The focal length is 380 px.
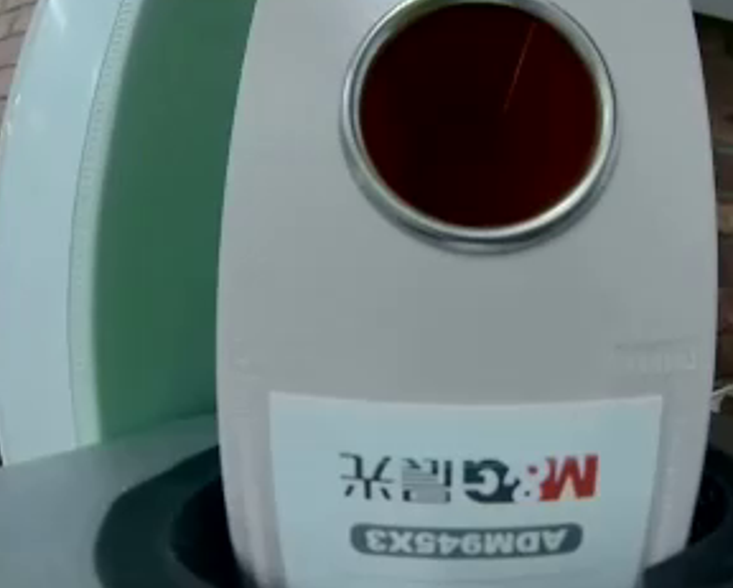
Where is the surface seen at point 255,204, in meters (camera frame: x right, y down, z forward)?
(-0.020, -0.015, 0.067)

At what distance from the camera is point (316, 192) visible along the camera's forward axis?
64 millimetres

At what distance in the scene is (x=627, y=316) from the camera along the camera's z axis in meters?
0.052

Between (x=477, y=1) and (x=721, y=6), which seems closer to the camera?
(x=477, y=1)

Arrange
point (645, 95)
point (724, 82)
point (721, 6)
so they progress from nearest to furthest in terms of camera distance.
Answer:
point (645, 95) → point (721, 6) → point (724, 82)

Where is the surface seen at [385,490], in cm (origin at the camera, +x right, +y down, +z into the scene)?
(0.2, 3.1, 6.1)

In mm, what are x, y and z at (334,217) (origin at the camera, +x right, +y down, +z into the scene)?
(-5, -12, 63)

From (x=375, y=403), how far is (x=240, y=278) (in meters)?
0.031

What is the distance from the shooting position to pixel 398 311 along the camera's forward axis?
0.199ft

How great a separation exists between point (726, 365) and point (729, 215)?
186mm

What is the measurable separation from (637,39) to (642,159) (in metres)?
0.023

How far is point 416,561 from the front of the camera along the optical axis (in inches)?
2.40

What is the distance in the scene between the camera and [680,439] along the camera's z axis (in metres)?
0.050

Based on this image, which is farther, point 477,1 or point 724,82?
point 724,82

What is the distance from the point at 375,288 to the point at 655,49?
6.5cm

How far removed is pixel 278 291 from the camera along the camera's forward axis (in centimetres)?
6.7

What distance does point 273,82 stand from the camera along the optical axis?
2.58 inches

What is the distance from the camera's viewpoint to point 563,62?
5.1cm

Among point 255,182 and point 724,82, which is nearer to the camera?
point 255,182

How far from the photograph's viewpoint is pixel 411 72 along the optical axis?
6.1 centimetres

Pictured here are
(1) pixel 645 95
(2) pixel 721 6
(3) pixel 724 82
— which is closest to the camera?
(1) pixel 645 95

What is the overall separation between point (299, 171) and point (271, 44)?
0.091 ft

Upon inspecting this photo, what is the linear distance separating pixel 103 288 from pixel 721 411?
433 mm
